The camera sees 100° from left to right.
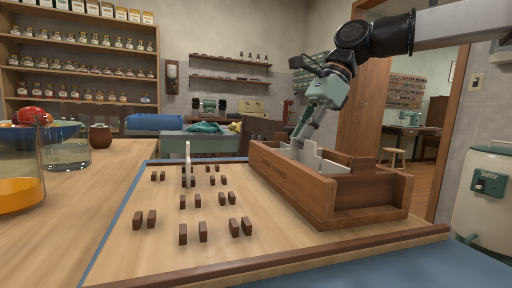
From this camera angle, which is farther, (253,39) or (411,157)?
(411,157)

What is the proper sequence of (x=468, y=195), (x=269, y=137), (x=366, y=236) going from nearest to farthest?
1. (x=366, y=236)
2. (x=269, y=137)
3. (x=468, y=195)

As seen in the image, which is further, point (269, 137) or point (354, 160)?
point (269, 137)

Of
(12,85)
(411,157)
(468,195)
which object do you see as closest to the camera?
(468,195)

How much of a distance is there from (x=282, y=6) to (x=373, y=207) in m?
3.418

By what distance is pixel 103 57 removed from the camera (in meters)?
2.468

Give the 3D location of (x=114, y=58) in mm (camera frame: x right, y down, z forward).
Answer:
(-1625, -982, 2504)

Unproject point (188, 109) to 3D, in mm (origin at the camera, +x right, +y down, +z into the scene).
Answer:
(-891, -455, 2878)

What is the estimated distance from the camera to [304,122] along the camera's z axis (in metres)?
0.476

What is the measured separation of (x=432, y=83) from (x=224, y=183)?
5.501m

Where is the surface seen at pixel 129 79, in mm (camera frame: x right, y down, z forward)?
(-1404, -716, 2421)

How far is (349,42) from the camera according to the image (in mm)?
433

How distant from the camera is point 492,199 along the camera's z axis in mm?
1057

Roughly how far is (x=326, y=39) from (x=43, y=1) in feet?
9.926

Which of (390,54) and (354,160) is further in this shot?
(390,54)

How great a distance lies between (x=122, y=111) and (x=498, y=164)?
2165 mm

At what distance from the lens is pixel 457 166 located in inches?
59.80

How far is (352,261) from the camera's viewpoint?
9.56 inches

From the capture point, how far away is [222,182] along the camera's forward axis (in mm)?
416

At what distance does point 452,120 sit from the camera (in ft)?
5.031

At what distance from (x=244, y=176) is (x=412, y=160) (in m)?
5.202

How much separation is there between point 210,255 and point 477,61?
79.22 inches

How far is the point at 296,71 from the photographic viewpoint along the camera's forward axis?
3112mm
